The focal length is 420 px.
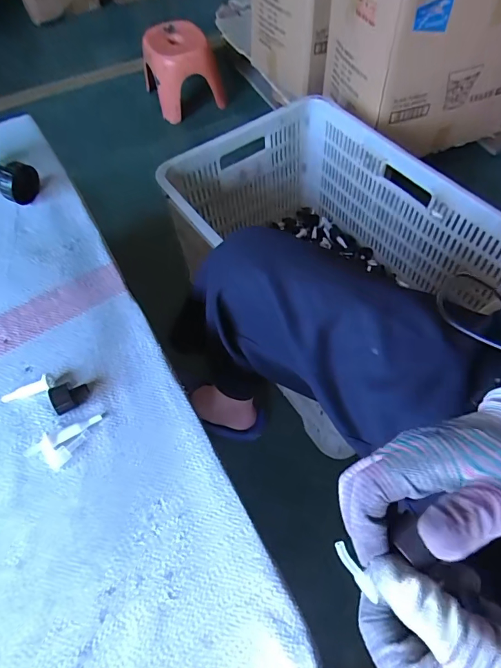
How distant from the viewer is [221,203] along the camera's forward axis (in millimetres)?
1007

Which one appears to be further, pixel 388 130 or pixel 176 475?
pixel 388 130

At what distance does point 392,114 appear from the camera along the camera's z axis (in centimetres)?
101.1

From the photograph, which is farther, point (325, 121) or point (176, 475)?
point (325, 121)

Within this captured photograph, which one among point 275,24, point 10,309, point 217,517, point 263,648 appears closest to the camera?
point 263,648

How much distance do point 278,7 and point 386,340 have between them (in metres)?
1.36

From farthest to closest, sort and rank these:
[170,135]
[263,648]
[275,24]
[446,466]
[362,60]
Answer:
[170,135] → [275,24] → [362,60] → [263,648] → [446,466]

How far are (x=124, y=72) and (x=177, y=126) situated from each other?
2.659 ft

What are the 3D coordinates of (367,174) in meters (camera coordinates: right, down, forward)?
(0.265, -0.361, 0.950)

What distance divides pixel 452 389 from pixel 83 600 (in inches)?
14.95

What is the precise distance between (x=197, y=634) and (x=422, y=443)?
24.7 cm

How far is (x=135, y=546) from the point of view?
0.38 meters

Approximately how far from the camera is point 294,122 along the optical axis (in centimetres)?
98.7

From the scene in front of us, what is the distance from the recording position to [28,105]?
2065 millimetres

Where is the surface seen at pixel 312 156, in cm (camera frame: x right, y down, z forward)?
(16.7, -47.4, 111.9)

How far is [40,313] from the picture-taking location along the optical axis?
0.53 metres

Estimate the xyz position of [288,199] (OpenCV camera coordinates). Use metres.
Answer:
(0.104, -0.367, 1.147)

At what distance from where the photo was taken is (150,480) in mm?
406

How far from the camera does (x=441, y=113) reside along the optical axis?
1041 millimetres

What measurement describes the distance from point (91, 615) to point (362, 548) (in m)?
0.25

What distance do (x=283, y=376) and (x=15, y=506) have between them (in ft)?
1.01

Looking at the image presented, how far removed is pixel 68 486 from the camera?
40.8 cm

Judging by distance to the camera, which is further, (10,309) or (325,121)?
(325,121)
